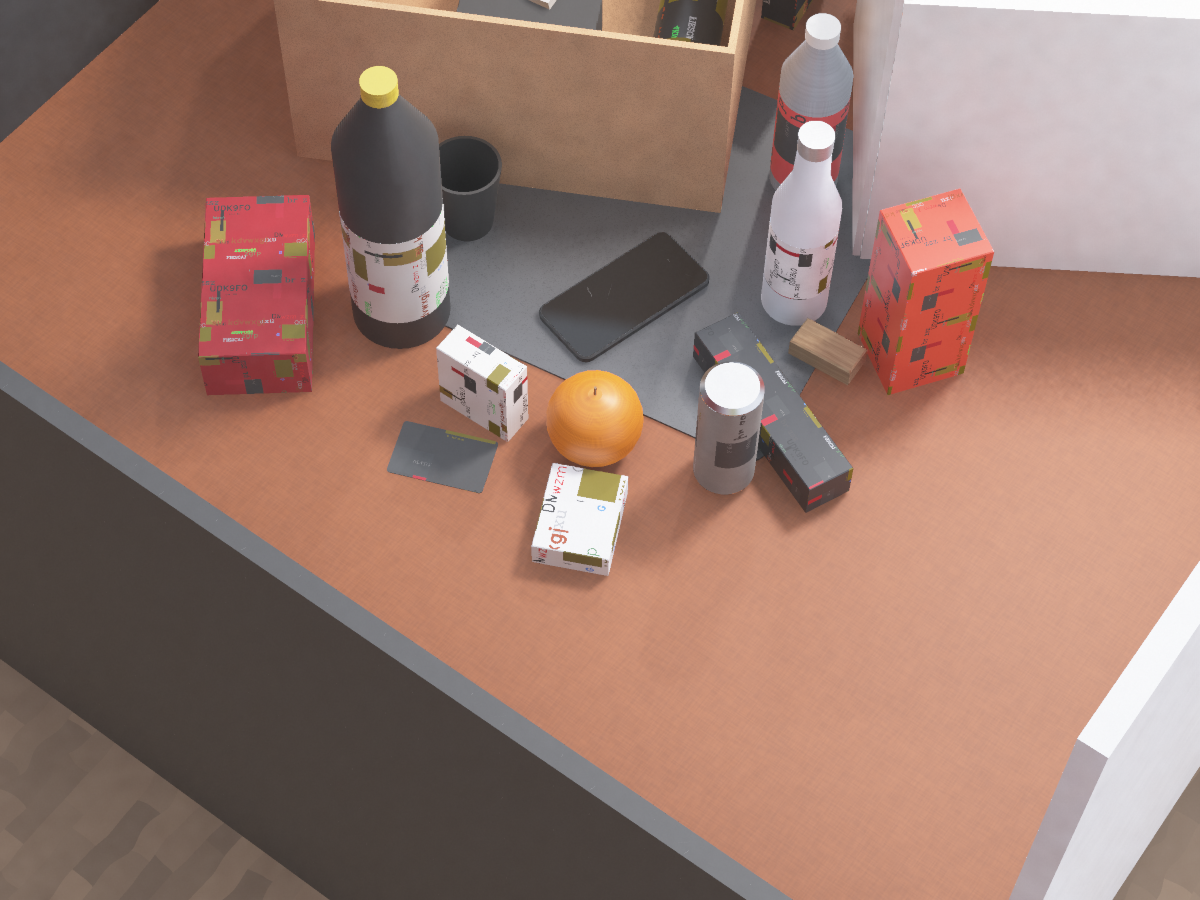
> Estimate the bottle at 392,215's real width, not how big it looks in the image.
Options: 9 cm | 15 cm
9 cm
> What distance separates the block at 827,351 from the camera?
Options: 139 cm | 210 cm
210 cm
> Is the breadth of the can at 728,427 smaller than 7 cm?
Options: No | Yes
Yes
> Depth to the can at 728,427, please.
Options: 44 cm | 93 cm | 195 cm
195 cm
> please estimate depth for the bottle at 392,215
Options: 133 cm | 196 cm
196 cm
